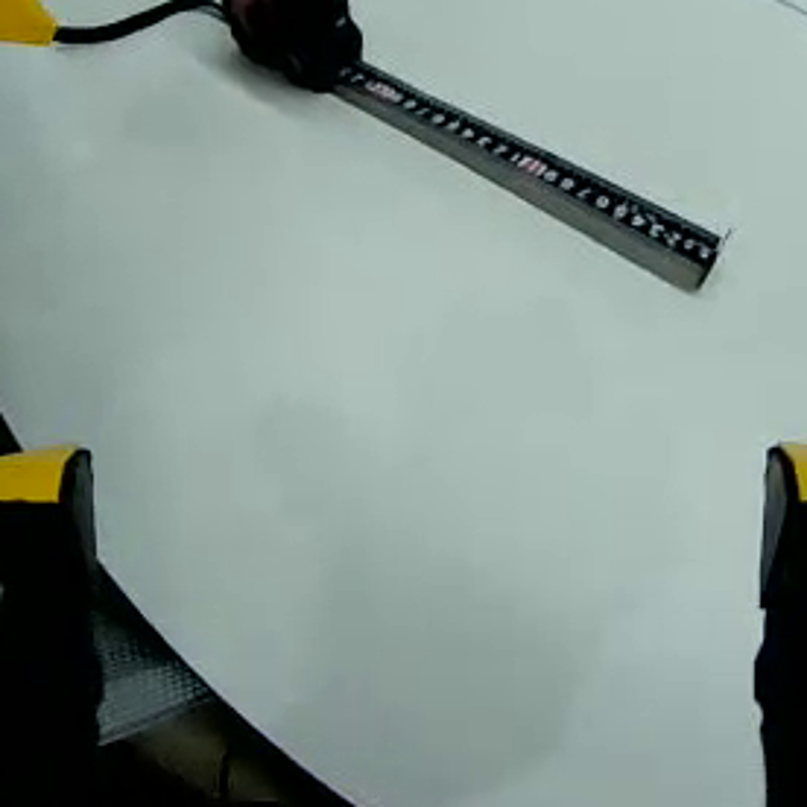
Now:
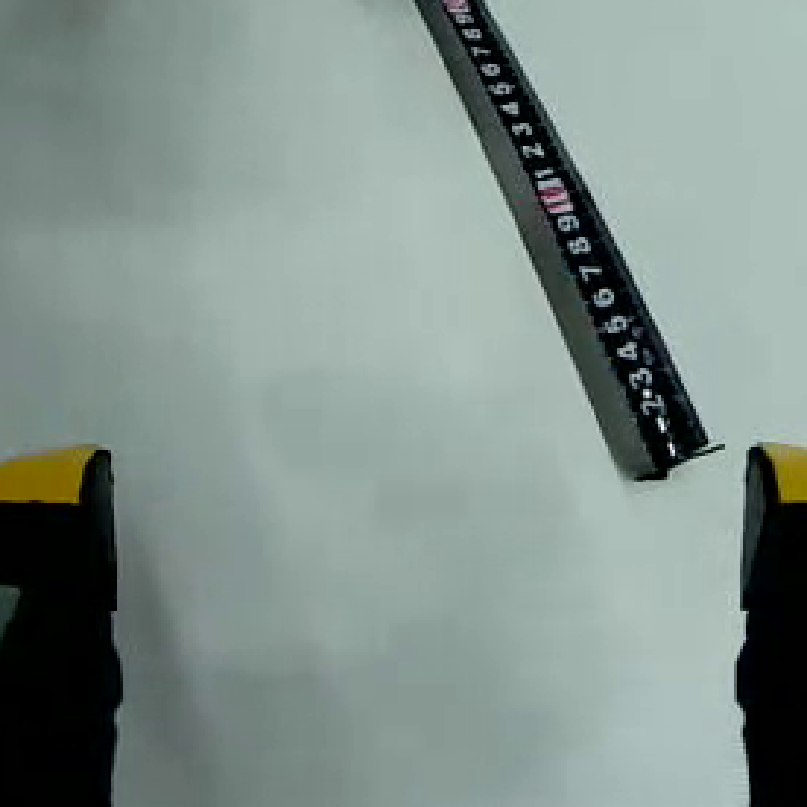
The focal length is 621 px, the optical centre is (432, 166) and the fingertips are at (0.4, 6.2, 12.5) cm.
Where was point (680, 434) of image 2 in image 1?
[706, 242]
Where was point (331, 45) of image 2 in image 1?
[303, 158]
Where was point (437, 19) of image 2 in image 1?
[375, 107]
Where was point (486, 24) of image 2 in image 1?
[413, 93]
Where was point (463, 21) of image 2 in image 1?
[397, 99]
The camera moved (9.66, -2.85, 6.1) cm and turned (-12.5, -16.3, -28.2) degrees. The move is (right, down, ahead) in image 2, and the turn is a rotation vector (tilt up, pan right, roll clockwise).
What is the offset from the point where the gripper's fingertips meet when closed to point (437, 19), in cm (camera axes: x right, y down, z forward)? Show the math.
In image 1: (375, 107)
Lens distortion: small
Without the rotation = (375, 107) rotated by (12.5, 16.3, 28.2) degrees = (621, -10)
Disparity in x = 621 - 437 = 184 px
Pixels from centre = 621 - 432 = 189 px
Depth = (focal length * move right - pixels from centre * move ahead) / disparity = (621 * 9.66 - 189 * 6.1) / 184 = (5998.86 - 1152.9) / 184 = 4845.96 / 184 = 26.3 cm
Right of the camera ≈ 0.2 cm
Down from the camera ≈ -6.4 cm
Offset = (right, down, depth) - fingertips = (0.2, -6.4, 26.3) - (0.4, 6.2, 12.5) = (-0.2, -12.6, 13.8) cm
Would the fingertips close on that exact spot? no
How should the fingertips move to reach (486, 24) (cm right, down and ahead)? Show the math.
In image 1: (413, 93)
Lens distortion: small
Without the rotation = (413, 93) rotated by (12.5, 16.3, 28.2) degrees = (666, -6)
Disparity in x = 666 - 486 = 180 px
Pixels from centre = 666 - 432 = 234 px
Depth = (focal length * move right - pixels from centre * move ahead) / disparity = (621 * 9.66 - 234 * 6.1) / 180 = (5998.86 - 1427.4) / 180 = 4571.46 / 180 = 25.4 cm
Right of the camera = (x - centre x) * depth / focal length = (486 - 432) * 25.4 / 621 = 2.2 cm
Down from the camera = (y - centre y) * depth / focal length = (24 - 166) * 25.4 / 621 = -5.8 cm
Offset = (right, down, depth) - fingertips = (2.2, -5.8, 25.4) - (0.4, 6.2, 12.5) = (1.8, -12.0, 12.9) cm
Would the fingertips close on that exact spot? no
